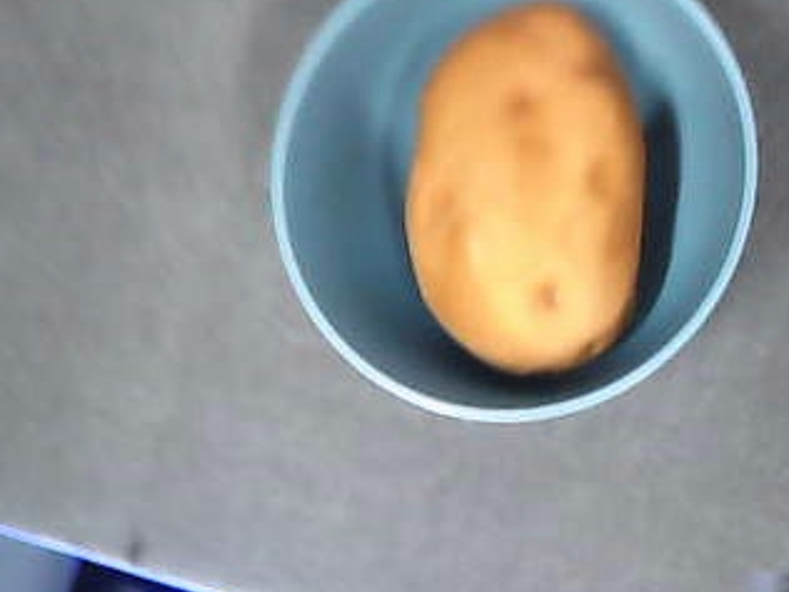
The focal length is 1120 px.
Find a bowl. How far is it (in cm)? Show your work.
Location: (328, 178)
Edges: (270, 173), (757, 173)
Size in pixels = 757 − 270 = 487 px
True size ≈ 12.1 cm
Distance = focal length × true size ÷ size in pixels = 1120 × 12.1 ÷ 487 = 27.8 cm
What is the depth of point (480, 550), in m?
0.334
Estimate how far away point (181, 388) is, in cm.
35.3
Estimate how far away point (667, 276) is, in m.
0.310
